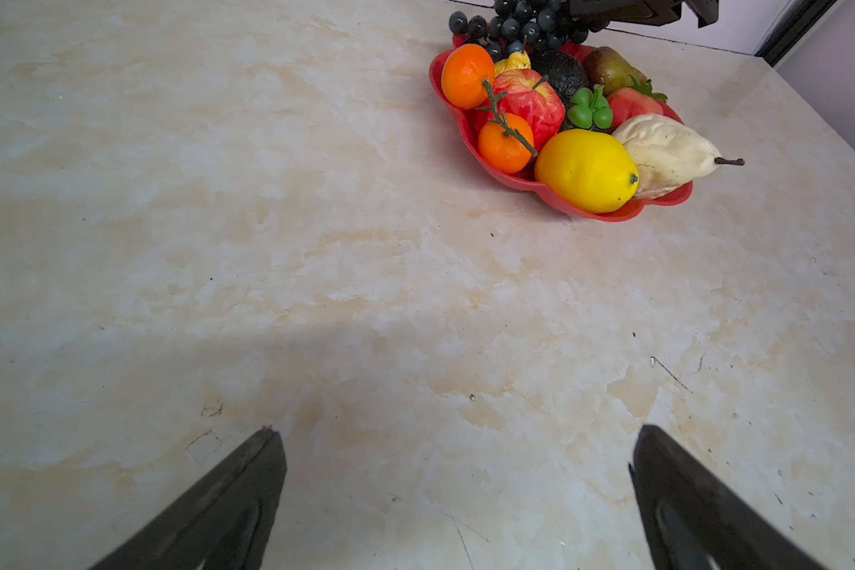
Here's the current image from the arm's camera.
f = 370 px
With respect to the gripper tips, the lateral displacement of the orange @ (468, 66) is 1.2 centimeters right.
For the fingertips to be even with the lemon, the arm must advance 20.0 centimeters.
For a straight-on approach to the lemon, shift the end effector 9.7 centimeters right and 1.4 centimeters up.
Along where the gripper points, the separation between its tips and the dark avocado @ (570, 70) is 33.6 centimeters.
Measured sideways from the fingers, the position of the dark avocado @ (570, 70) is 11.7 centimeters right.
In the tool frame, the up-or-down offset from the tool line to the dark avocado @ (570, 70) is 6.6 centimeters up.
